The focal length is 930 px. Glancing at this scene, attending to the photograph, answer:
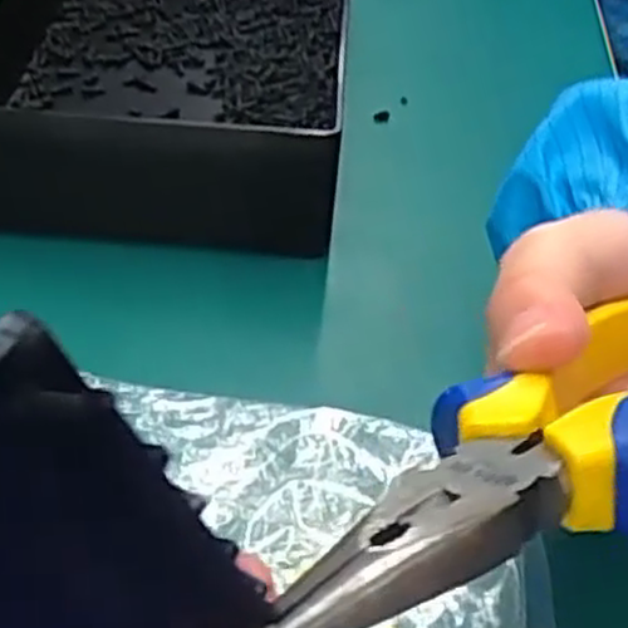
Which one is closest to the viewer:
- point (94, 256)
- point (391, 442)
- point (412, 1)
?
point (391, 442)

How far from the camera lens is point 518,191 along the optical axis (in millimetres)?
283

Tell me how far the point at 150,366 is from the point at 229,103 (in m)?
0.16

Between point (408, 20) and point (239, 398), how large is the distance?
1.231ft

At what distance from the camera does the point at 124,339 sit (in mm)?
326

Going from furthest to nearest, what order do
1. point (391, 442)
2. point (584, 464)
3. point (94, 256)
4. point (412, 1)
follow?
point (412, 1), point (94, 256), point (391, 442), point (584, 464)

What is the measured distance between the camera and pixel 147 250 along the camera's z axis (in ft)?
1.20

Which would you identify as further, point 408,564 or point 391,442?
point 391,442

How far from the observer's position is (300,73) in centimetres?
44.2

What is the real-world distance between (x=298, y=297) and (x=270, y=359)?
0.106ft

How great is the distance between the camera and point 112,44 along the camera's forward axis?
1.569 feet

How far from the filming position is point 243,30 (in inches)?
19.32

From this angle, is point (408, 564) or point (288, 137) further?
point (288, 137)

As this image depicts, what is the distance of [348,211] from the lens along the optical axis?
0.39 metres

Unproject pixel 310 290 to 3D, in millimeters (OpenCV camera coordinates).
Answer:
(-1, -9, 352)

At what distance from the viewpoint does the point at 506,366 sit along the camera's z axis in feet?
0.57

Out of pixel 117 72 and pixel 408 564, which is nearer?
pixel 408 564

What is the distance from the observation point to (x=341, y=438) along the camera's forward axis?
0.30 meters

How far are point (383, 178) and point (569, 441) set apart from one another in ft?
0.90

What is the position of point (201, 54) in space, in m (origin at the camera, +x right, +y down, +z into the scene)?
(-0.057, -0.131, 0.470)

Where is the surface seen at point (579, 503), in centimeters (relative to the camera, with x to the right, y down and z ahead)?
(4.3, 3.0, 15.2)

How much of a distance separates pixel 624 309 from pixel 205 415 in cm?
14.0

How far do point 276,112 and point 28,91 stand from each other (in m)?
0.12
